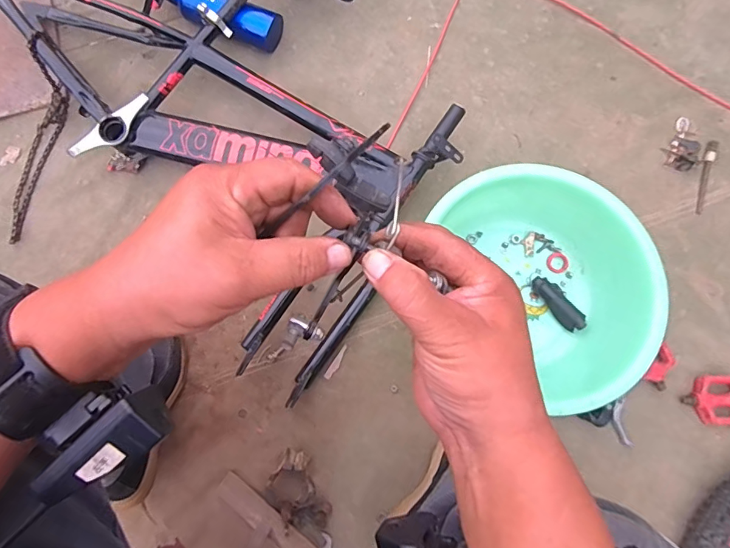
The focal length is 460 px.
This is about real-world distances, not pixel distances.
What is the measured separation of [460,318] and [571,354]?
0.627 m

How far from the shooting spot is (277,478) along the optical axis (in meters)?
0.724

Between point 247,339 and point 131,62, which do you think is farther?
point 131,62

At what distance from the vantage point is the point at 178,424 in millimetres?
735

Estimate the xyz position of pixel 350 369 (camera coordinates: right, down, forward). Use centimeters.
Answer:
(-2.8, 15.4, 78.1)

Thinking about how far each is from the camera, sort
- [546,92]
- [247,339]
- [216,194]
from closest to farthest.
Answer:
[216,194] < [247,339] < [546,92]

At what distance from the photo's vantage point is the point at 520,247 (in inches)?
32.45

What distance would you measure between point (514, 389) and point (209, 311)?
15.4 cm

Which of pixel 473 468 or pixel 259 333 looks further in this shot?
pixel 259 333

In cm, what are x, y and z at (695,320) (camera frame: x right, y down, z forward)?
(53.7, 7.1, 82.5)

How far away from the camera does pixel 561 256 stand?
0.821 metres

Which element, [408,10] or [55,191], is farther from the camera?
[408,10]

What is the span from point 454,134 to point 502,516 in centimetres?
71.0

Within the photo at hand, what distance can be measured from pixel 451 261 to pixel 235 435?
1.985 ft

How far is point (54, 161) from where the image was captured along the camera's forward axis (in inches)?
30.47

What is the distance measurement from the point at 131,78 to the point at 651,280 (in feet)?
3.067

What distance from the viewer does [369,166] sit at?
2.487ft

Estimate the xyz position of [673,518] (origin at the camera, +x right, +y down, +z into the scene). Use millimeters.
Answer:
(460, 365, 784)

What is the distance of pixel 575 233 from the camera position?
31.38 inches

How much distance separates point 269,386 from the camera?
2.508 ft

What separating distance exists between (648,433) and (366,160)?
615mm

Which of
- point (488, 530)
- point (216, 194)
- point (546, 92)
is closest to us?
point (216, 194)

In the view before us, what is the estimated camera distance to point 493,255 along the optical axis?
831 mm
